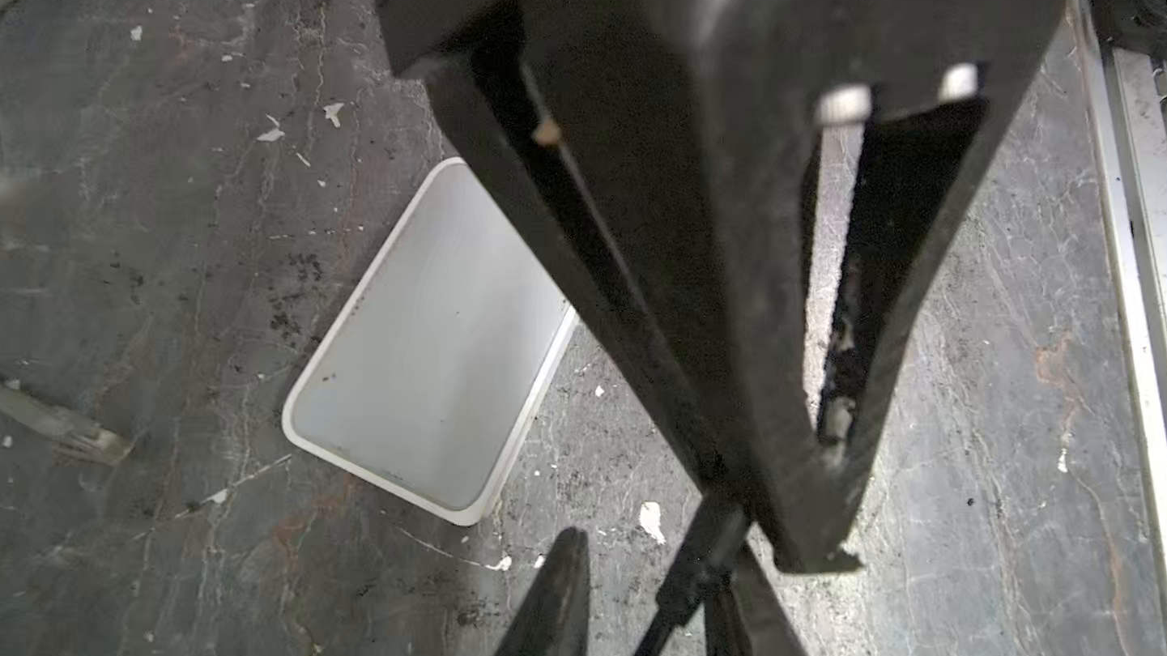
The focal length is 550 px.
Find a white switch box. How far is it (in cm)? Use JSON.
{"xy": [426, 365], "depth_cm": 19.7}
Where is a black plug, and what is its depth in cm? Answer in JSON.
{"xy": [699, 543], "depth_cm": 7.9}
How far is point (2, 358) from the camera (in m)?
0.18
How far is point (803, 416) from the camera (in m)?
0.07
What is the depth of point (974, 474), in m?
0.21
